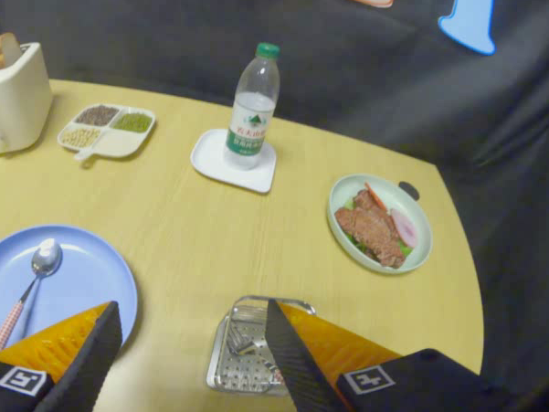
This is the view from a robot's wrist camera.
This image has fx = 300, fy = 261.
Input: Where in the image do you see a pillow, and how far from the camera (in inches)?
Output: I can't spot any pillow.
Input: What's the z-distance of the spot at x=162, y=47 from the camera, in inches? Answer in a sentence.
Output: From the look of it, the spot at x=162, y=47 is 21.9 inches from the camera.
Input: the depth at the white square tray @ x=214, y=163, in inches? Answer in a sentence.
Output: Relative to the camera, the white square tray @ x=214, y=163 sits at a depth of 19.1 inches.
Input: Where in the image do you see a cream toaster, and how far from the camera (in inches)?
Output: x=5, y=100, 11.4 inches
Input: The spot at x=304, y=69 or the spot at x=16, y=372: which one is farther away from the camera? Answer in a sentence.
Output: Between the spot at x=304, y=69 and the spot at x=16, y=372, the more distant from the lens is the spot at x=304, y=69.
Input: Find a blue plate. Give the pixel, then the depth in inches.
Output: x=86, y=276, 11.3 inches
